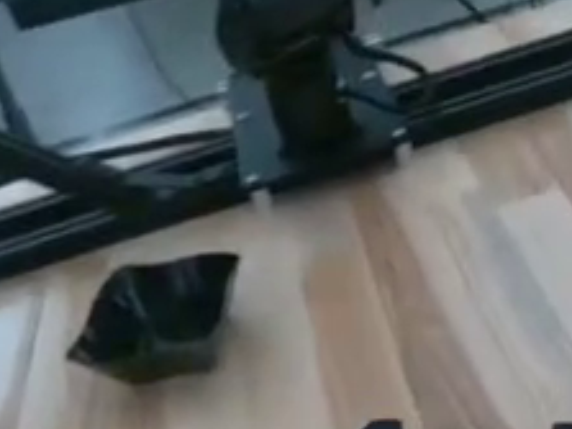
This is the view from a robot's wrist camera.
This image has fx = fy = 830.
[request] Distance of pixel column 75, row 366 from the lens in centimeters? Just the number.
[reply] 52.2
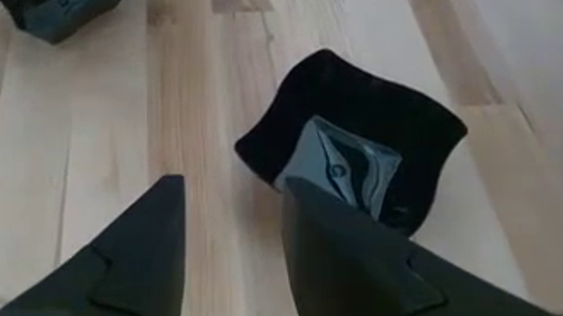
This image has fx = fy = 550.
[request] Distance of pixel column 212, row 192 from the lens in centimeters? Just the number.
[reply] 29.0
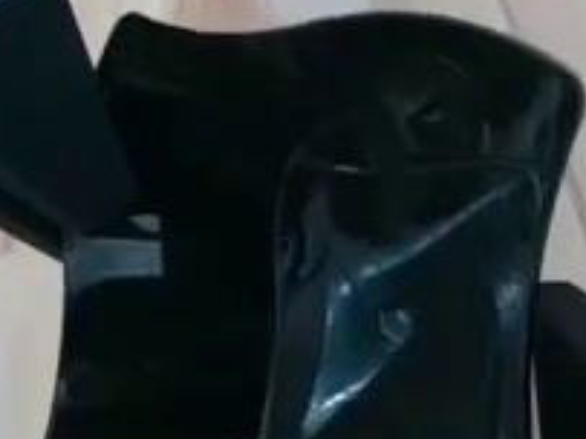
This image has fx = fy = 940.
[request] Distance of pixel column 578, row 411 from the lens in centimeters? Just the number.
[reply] 8.2
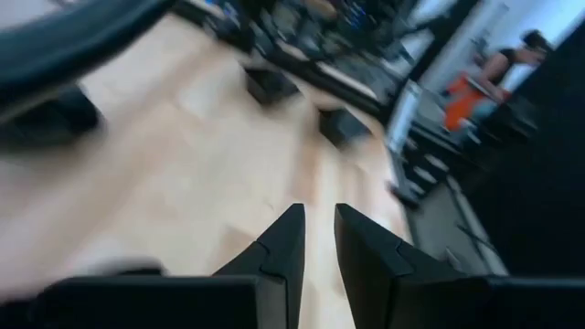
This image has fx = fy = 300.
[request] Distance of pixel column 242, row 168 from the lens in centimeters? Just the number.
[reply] 35.0
